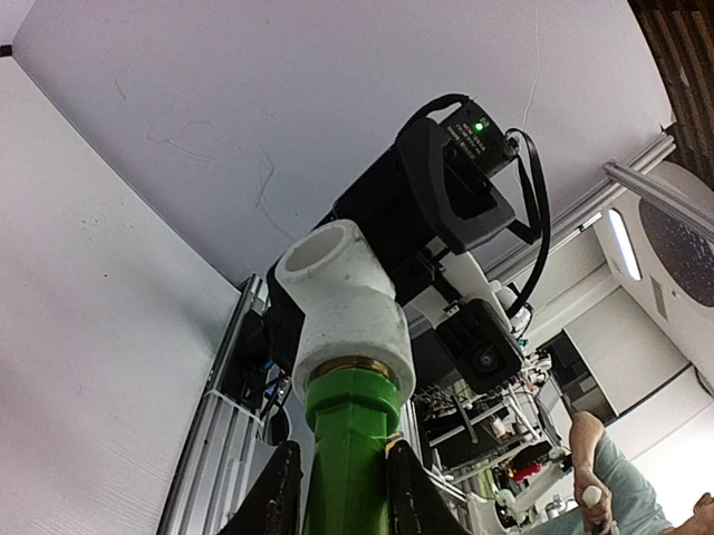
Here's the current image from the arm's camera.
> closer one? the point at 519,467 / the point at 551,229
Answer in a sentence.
Comparing the point at 519,467 with the point at 551,229, the nearer to the camera is the point at 551,229.
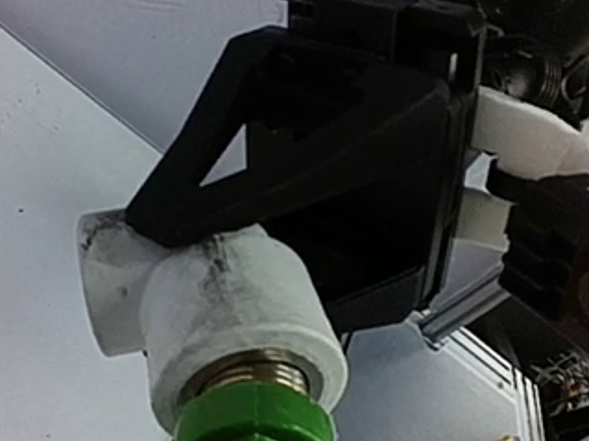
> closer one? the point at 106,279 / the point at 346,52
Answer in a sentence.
Comparing the point at 106,279 with the point at 346,52, the nearer to the camera is the point at 106,279.
